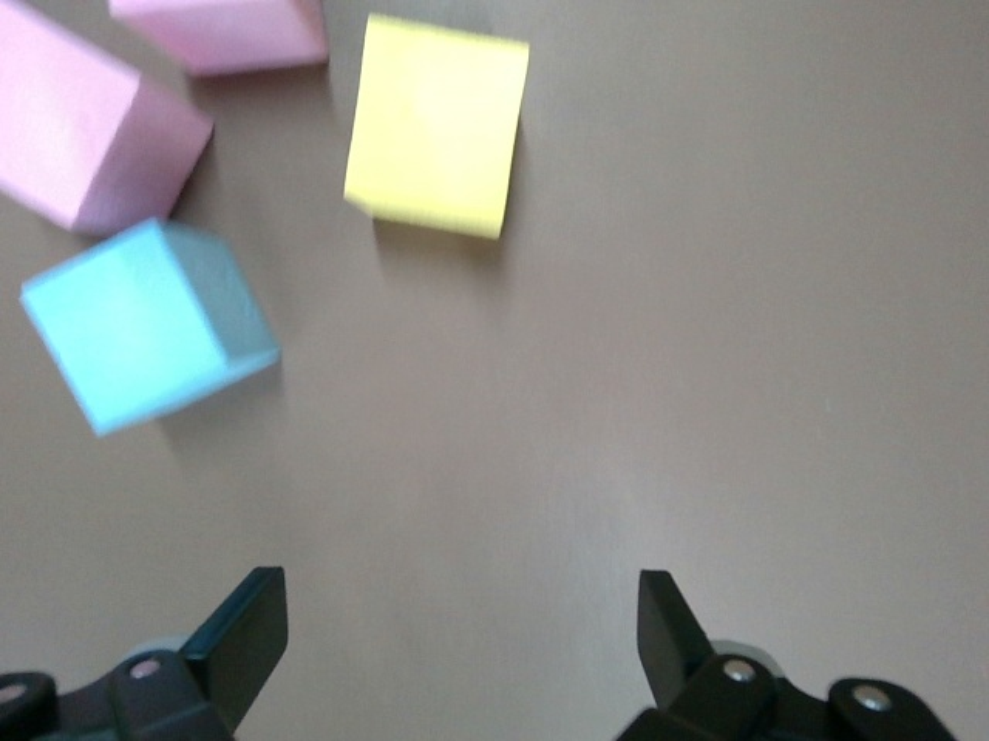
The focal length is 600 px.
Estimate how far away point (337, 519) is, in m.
0.298
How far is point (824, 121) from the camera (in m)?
0.279
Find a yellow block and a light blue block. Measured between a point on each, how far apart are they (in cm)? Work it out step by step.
Yellow block: pixel (438, 124), depth ≈ 21.9 cm
Light blue block: pixel (147, 321), depth ≈ 22.6 cm
Offset in the image plane ≈ 13.2 cm
Depth offset = 22.6 - 21.9 = 0.7 cm
Distance = √(offset in the image plane² + depth offset²) = √(13.2² + 0.7²) = 13.2 cm
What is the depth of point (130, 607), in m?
0.302
